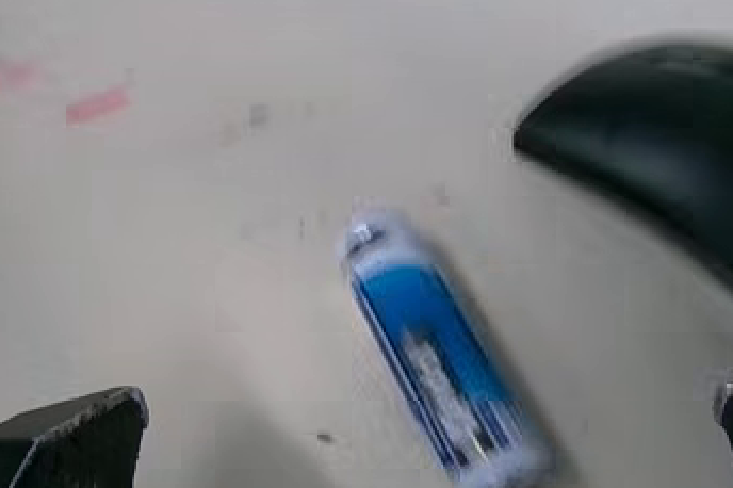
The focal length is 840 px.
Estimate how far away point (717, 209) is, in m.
0.131
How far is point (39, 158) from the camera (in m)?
0.153
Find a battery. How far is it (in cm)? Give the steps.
Location: (446, 369)
Opposite edges: (396, 383), (483, 337)
Span in pixels = √((483 − 396)² + (383 − 337)²) = 98 px
Physical span ≈ 1.5 cm
Distance from the camera = focal length × physical span ÷ span in pixels = 840 × 1.5 ÷ 98 = 12.9 cm
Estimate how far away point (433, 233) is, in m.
0.144
